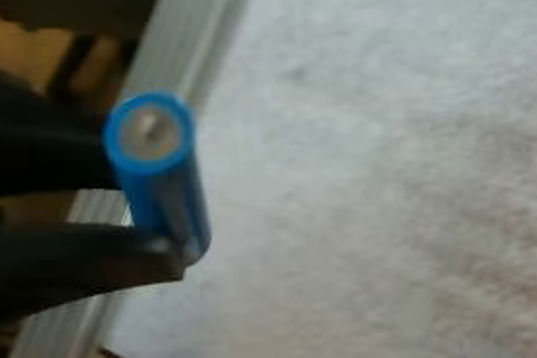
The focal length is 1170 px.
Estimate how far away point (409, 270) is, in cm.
56.4
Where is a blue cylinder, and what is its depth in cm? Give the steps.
Location: (149, 131)
Edges: (121, 185), (199, 173)
Size in pixels = sqrt((199 - 121)^2 + (185 - 173)^2) = 79 px
Real size: about 1.7 cm
Distance = focal length * real size / size in pixels = 1170 * 1.7 / 79 = 25.2 cm
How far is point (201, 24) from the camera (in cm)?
77.1
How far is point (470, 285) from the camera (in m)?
0.532
